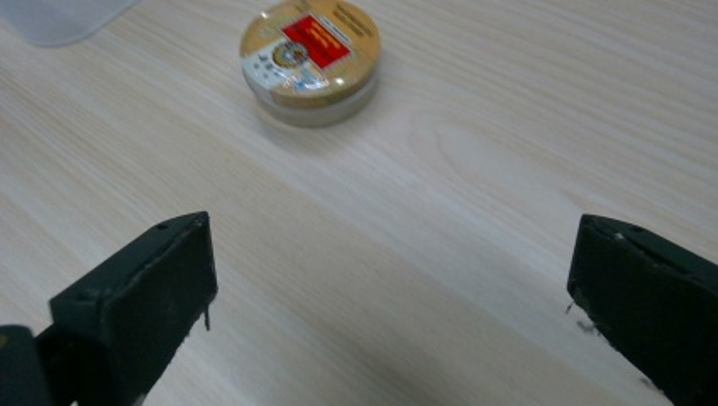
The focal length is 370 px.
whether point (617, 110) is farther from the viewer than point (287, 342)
Yes
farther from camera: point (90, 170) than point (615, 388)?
Yes
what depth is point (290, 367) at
0.140 metres
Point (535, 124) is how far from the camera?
0.189 metres
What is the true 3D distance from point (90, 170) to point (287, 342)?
0.130 metres
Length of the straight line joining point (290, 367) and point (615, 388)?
0.122 metres
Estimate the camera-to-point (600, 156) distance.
0.180 metres
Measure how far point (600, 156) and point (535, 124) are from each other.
0.034 metres
